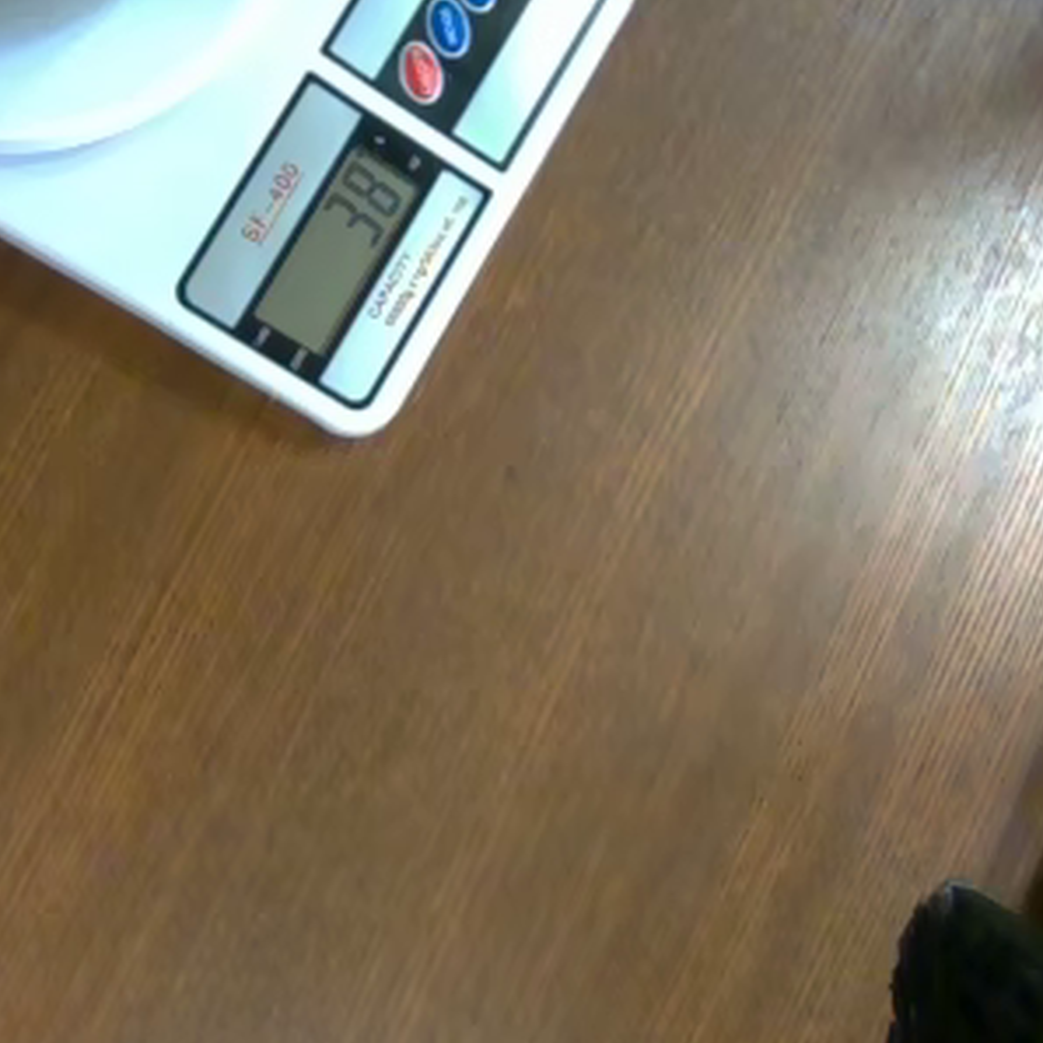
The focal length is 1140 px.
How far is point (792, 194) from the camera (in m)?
0.317
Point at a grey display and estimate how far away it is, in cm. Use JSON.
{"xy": [365, 208], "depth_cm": 28.8}
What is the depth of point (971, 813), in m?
0.310
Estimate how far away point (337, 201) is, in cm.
28.6
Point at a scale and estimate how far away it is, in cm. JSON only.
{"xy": [239, 99], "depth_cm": 28.2}
